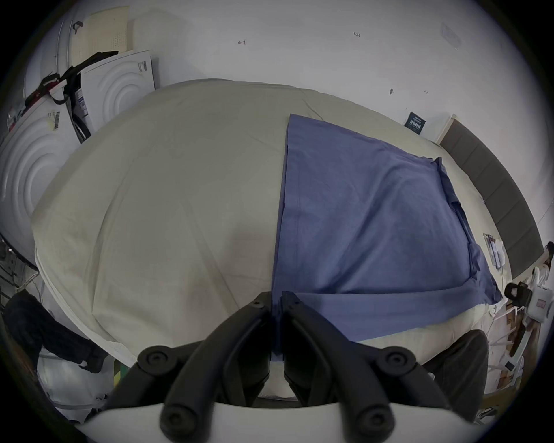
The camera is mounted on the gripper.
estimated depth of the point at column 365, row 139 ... 35.3 cm
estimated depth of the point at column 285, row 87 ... 64.5 cm
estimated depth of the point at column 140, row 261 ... 14.6 cm
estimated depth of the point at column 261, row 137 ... 28.9 cm
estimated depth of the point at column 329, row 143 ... 30.4 cm
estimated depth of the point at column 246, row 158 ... 24.8 cm
